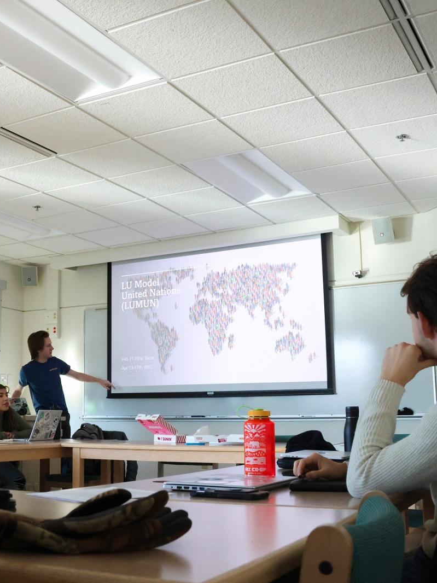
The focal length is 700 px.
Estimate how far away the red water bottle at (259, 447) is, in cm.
195.9
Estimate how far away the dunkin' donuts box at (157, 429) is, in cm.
505.5
